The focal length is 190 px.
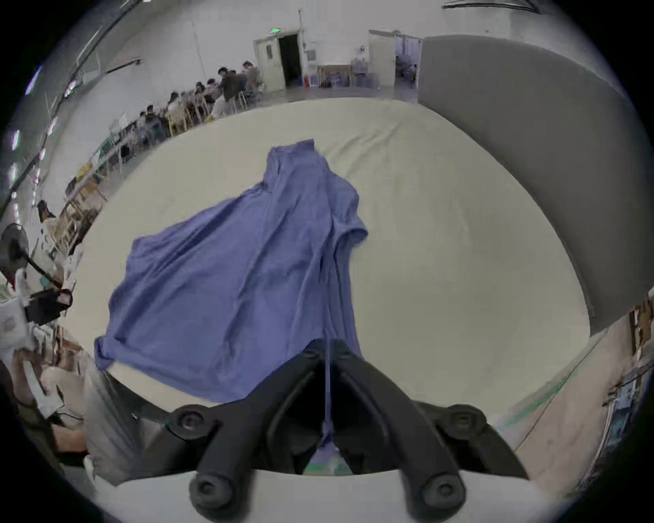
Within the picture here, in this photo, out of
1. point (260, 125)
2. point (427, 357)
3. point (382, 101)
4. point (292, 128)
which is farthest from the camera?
point (382, 101)

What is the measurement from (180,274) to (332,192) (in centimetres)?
31.7

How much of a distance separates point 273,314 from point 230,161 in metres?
0.511

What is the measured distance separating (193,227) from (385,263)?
36.9 centimetres

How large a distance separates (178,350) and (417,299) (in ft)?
1.146

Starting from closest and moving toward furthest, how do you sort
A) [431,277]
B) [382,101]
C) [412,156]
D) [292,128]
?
1. [431,277]
2. [412,156]
3. [292,128]
4. [382,101]

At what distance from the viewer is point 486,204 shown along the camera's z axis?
33.2 centimetres

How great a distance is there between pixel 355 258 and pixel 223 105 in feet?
17.146

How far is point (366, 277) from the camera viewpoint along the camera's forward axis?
0.260 metres

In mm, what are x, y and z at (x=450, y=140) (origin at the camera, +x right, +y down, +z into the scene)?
(453, -444, 523)

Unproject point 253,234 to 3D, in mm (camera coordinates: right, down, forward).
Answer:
(-124, -47, 311)

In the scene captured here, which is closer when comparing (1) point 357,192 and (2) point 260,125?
(1) point 357,192

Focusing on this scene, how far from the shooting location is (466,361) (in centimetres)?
18.3

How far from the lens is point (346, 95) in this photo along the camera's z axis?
3401 millimetres

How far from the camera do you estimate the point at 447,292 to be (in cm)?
23.7

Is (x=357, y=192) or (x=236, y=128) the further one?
(x=236, y=128)

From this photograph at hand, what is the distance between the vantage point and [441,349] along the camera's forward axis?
197 mm

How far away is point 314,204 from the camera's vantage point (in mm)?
334

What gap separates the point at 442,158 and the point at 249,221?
0.532 meters

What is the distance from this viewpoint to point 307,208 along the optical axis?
330 mm

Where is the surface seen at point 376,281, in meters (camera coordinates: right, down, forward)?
(0.067, 0.026, 0.256)

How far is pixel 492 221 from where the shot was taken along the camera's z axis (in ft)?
0.999

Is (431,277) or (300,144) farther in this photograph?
(300,144)
